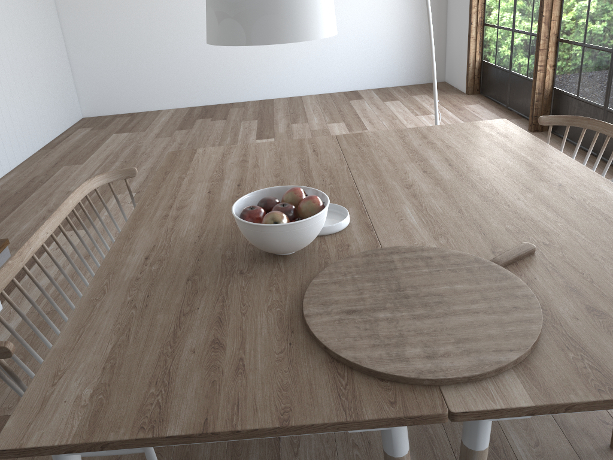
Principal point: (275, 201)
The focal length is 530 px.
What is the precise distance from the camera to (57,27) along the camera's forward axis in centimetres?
710

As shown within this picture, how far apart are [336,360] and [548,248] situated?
81 cm

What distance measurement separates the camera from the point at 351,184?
2.23m

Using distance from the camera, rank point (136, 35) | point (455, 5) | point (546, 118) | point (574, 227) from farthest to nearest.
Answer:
point (136, 35) > point (455, 5) > point (546, 118) > point (574, 227)

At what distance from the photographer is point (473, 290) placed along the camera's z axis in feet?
4.59

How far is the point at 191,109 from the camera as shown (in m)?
7.46

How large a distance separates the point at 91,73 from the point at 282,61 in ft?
8.87

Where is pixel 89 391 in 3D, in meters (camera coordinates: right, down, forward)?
(-0.43, 0.43, 1.21)

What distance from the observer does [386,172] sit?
91.2 inches

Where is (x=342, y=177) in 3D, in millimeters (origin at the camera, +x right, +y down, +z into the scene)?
(289, -105, 2316)

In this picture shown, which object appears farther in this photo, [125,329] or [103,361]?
[125,329]

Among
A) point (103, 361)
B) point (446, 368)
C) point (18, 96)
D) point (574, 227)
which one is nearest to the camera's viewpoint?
point (446, 368)

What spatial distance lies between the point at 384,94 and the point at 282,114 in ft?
4.95

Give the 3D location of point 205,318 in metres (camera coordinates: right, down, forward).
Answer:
(-0.19, 0.32, 1.43)

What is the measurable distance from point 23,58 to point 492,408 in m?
6.36

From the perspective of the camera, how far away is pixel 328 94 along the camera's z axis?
748cm

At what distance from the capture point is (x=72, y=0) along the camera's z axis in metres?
7.09

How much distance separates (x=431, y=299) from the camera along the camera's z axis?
138 centimetres

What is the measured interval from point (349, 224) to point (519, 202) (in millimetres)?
623

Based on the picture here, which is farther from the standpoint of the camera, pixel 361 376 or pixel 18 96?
pixel 18 96

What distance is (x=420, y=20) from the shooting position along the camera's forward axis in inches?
284

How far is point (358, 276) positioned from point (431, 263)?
0.73 feet

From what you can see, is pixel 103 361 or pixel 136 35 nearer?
pixel 103 361
